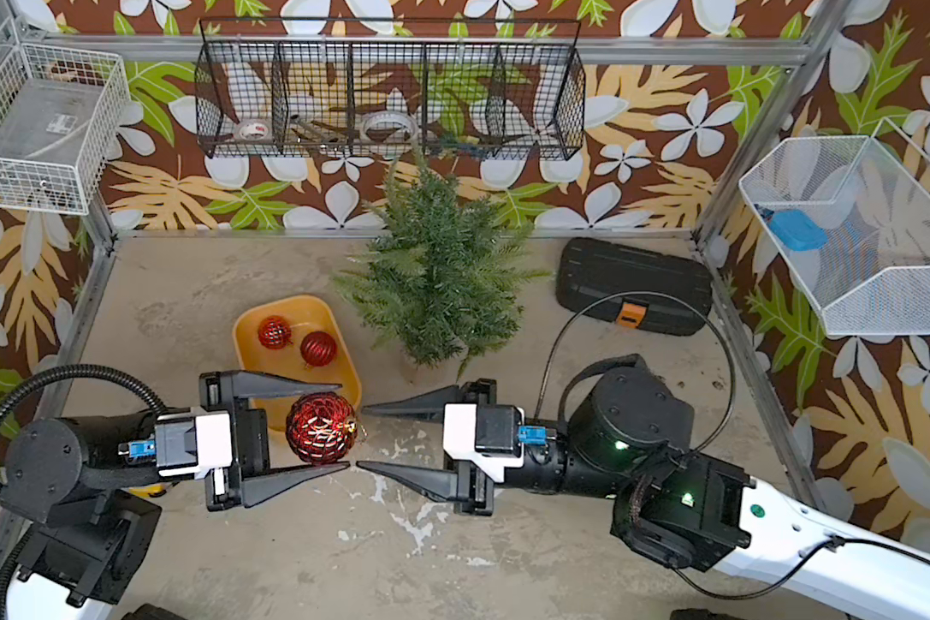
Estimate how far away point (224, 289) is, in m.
1.148
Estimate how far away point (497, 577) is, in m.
0.837
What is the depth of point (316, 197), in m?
1.202
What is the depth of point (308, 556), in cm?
85.2
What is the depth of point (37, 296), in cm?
103.3
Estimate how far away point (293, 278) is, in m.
1.159
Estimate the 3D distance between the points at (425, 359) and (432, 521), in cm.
23.6
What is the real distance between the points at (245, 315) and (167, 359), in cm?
15.7
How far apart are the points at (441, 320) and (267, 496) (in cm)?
39.8
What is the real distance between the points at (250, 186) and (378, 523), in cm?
65.4
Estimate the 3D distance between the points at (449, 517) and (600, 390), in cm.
52.4
